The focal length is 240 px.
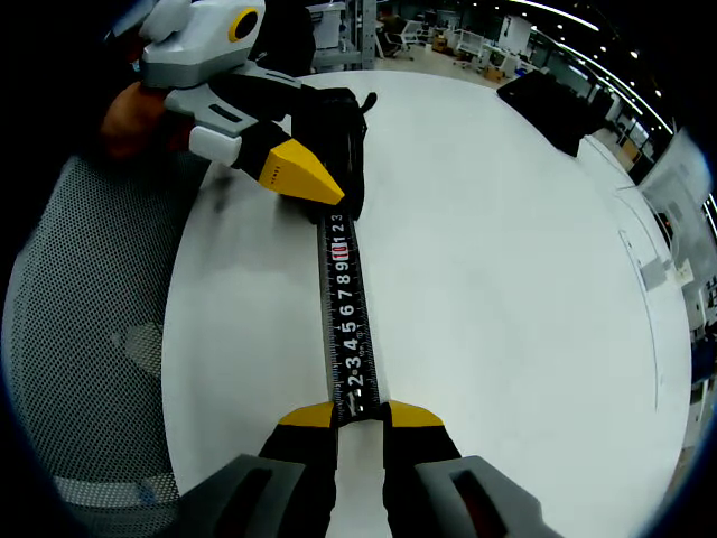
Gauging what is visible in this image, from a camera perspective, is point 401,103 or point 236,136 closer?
point 236,136

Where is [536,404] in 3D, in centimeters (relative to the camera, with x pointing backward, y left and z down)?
(-11.8, -12.4, 8.5)

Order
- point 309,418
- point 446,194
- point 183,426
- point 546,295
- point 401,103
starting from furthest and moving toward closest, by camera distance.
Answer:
1. point 401,103
2. point 446,194
3. point 546,295
4. point 183,426
5. point 309,418

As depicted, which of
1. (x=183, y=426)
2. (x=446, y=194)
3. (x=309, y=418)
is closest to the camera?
(x=309, y=418)

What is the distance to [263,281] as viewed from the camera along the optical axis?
15.2 centimetres

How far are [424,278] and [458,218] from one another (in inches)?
2.61

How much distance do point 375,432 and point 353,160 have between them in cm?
16.6

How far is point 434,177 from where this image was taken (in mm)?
195

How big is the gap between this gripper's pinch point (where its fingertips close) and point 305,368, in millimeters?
39

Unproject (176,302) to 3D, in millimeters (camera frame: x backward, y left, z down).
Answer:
(-144, 144, 14)

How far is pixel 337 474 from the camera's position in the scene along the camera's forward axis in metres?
0.104

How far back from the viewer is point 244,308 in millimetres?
144

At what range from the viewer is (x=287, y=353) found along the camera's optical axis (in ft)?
0.438

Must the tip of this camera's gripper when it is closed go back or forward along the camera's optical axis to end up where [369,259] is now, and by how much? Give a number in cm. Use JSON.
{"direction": "forward", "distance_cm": 3.4}

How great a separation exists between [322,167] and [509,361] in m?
0.169

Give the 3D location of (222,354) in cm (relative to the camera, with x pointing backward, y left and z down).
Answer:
(-13.1, 9.0, 4.6)

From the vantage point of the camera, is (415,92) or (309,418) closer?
(309,418)

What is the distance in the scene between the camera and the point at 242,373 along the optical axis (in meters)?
0.127

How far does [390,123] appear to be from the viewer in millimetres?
232

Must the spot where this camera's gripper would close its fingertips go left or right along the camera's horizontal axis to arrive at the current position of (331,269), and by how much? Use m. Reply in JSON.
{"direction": "left", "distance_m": 0.022}

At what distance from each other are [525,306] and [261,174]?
0.199m

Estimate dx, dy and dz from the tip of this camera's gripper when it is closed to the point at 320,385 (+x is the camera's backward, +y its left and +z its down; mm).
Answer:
(-1, 27, -4)

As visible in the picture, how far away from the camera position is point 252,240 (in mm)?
166

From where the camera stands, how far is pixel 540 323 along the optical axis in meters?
0.142

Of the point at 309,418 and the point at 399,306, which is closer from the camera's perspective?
the point at 309,418

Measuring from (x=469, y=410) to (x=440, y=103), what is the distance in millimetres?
392

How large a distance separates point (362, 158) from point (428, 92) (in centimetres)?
30.4
